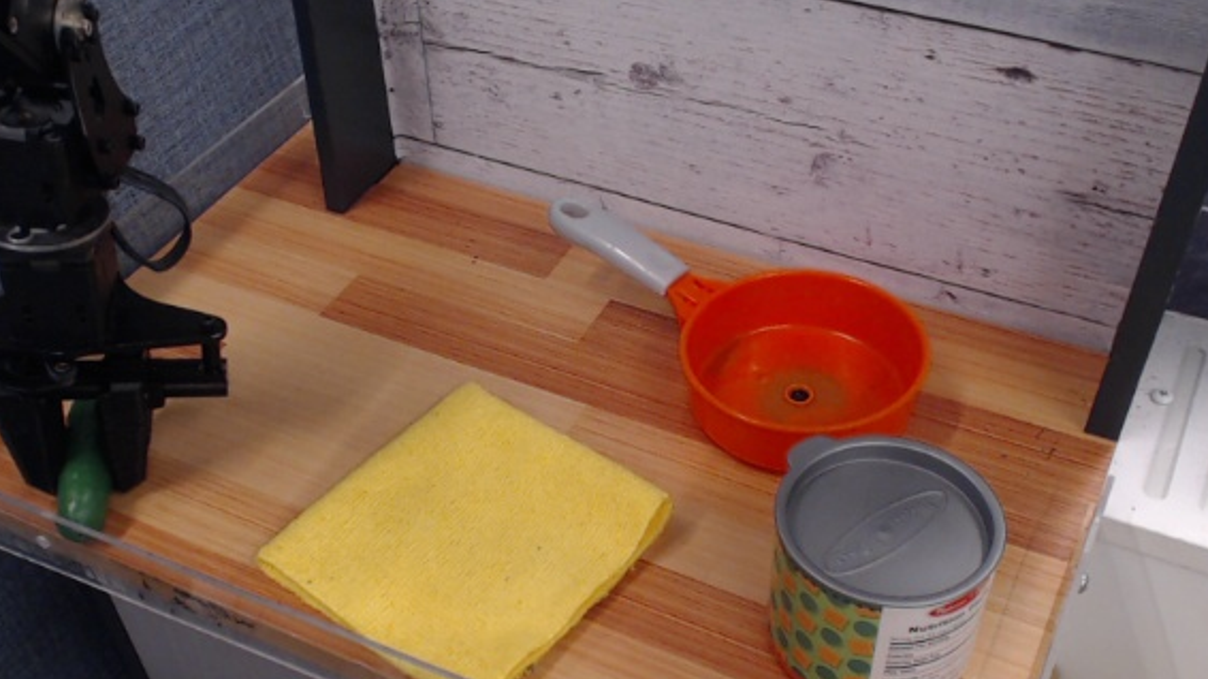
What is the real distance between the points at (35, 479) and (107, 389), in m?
0.049
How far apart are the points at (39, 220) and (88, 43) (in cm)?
5.8
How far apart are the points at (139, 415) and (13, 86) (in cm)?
11.4
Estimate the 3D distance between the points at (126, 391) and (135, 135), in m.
0.085
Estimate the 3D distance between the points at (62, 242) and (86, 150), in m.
0.029
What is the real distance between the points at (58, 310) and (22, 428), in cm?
5.1
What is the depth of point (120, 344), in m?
0.433
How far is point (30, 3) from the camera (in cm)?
33.5
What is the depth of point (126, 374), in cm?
44.3
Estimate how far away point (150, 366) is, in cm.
44.7
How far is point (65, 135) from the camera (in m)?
0.379
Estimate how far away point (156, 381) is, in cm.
45.1
